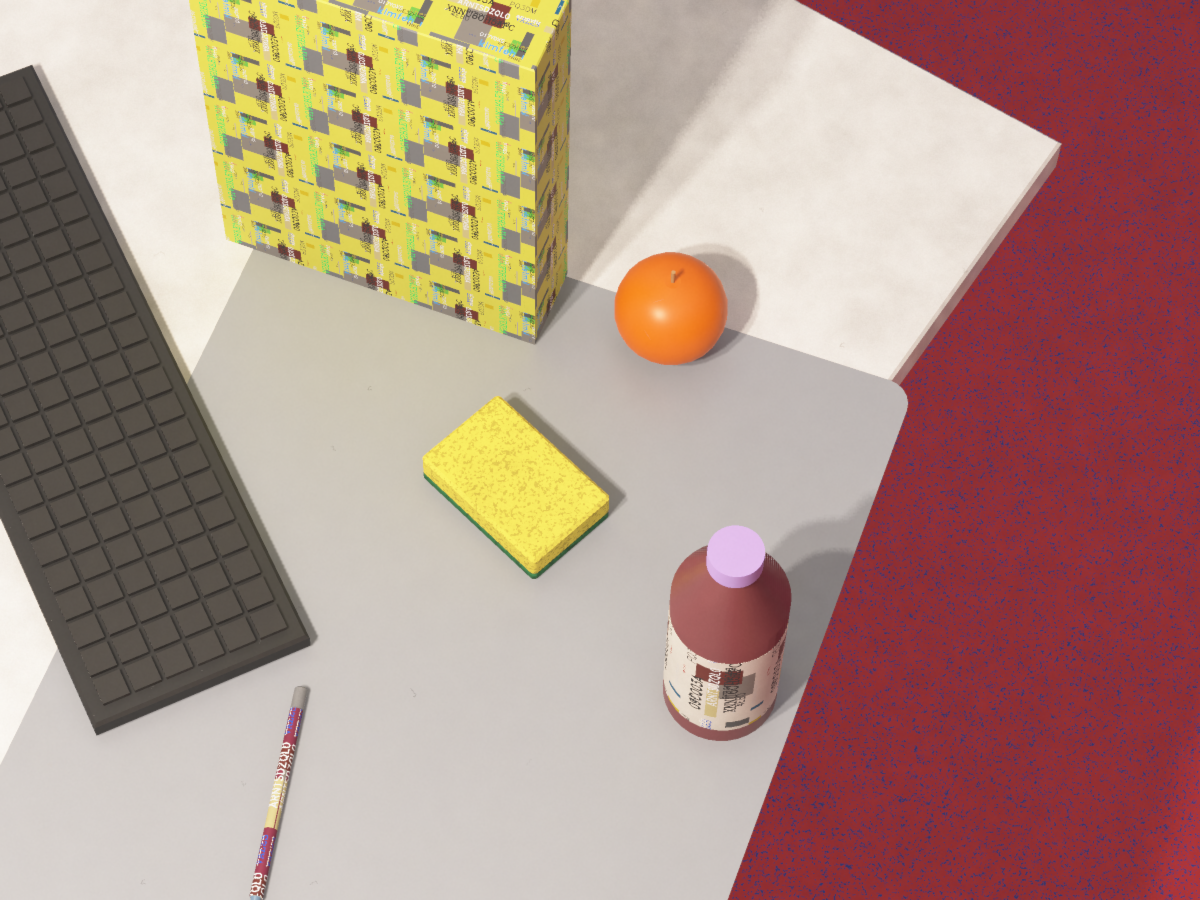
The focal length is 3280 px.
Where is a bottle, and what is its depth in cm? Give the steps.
Pixel: (726, 636)
Edge pixels: (668, 624), (784, 641)
Size in pixels = √((784 - 668)² + (641 - 624)²) = 117 px
Real size ≈ 6.3 cm
Depth = focal length × real size / size in pixels = 3280 × 6.3 / 117 = 176.6 cm
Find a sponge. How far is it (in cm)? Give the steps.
Pixel: (516, 487)
Edge pixels: (455, 429), (577, 543)
Size in pixels = √((577 - 455)² + (543 - 429)²) = 167 px
Real size ≈ 9.8 cm
Depth = focal length × real size / size in pixels = 3280 × 9.8 / 167 = 192.5 cm
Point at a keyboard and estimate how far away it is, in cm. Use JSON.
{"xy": [113, 454], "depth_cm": 189.6}
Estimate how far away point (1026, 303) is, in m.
2.974
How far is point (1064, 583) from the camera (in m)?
2.839
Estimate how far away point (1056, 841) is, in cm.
272.5
